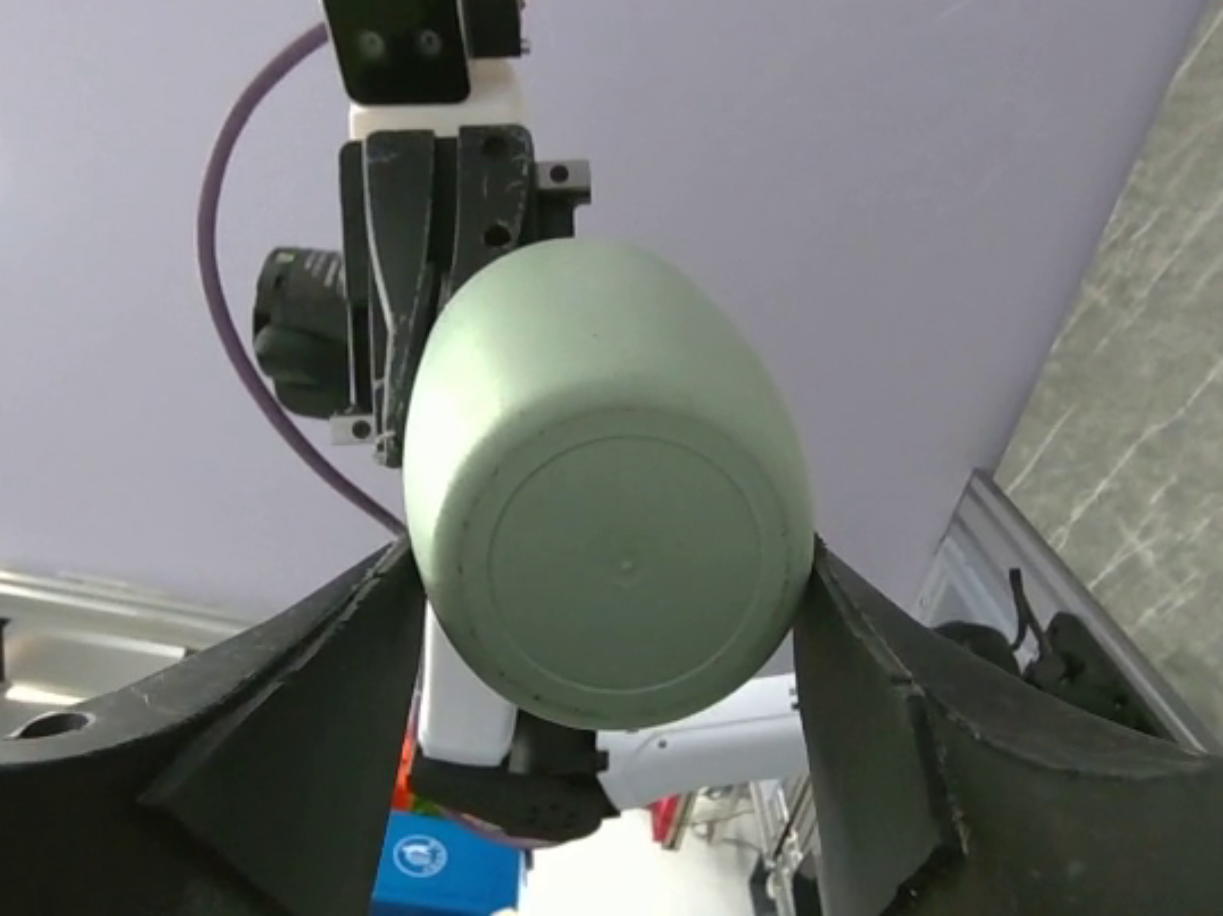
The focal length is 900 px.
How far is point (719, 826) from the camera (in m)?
2.968
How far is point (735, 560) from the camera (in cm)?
12.2
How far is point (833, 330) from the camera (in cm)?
74.5
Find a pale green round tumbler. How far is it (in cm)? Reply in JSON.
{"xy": [608, 496], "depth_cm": 11.8}
